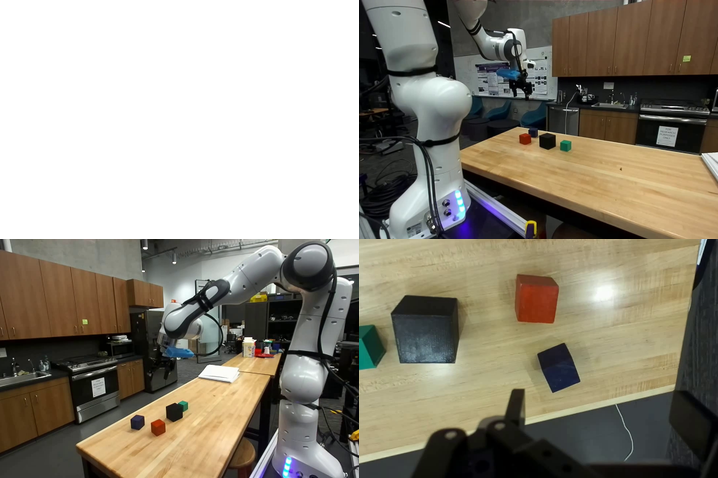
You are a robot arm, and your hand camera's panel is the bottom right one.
Input: 0.02 meters wide hole, the dark blue cube near <559, 367> pass or not
Output: No.
Input: Could you check which is nearer to the camera, the dark blue cube near <559, 367> or the red cube near <537, 299>?
Output: The red cube.
